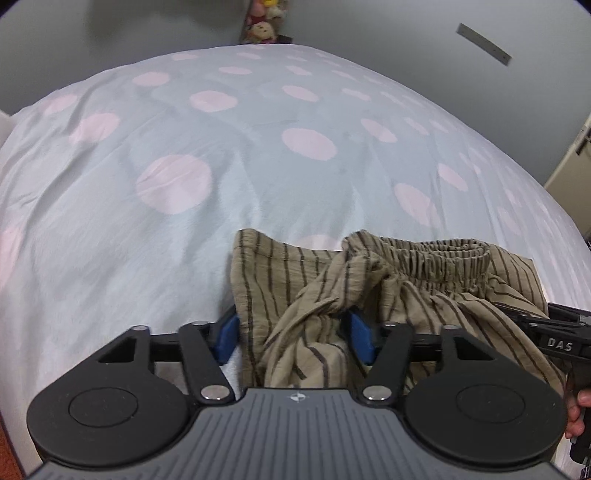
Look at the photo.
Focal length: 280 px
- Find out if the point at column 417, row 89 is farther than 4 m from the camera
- No.
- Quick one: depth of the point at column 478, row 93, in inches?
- Close to 56.2 in.
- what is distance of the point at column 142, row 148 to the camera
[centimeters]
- Close to 23.6 cm.
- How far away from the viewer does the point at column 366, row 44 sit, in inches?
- The point at column 366, row 44 sits about 61.8 in away.
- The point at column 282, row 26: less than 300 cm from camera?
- Yes.
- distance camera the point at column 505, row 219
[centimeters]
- Somewhere near 40.9 cm.
